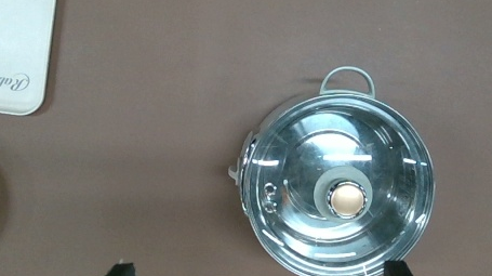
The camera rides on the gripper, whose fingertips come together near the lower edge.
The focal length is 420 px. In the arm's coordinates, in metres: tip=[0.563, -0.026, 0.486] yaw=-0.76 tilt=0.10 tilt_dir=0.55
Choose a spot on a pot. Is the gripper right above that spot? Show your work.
Pot: pixel (332, 176)
Where the gripper would land: (270, 151)
Gap right in the image ≈ 0.074 m
Gap up in the image ≈ -0.022 m
Image right, in the arm's axes = (cos(yaw), sin(yaw)) = (cos(-0.76), sin(-0.76)) = (0.725, -0.689)
Image up, in the arm's axes = (-sin(yaw), cos(yaw)) = (0.689, 0.725)
Move = gap right · image right + gap up · image up = 0.074 · (0.725, -0.689) + (-0.022) · (0.689, 0.725) = (0.038, -0.067) m
New position = tip + move = (0.563, -0.026) + (0.038, -0.067) = (0.601, -0.093) m
Length of the move = √(0.038² + (-0.067)²) = 0.077 m
Lined up (within 0.02 m)? 0.077 ≥ 0.02, so no
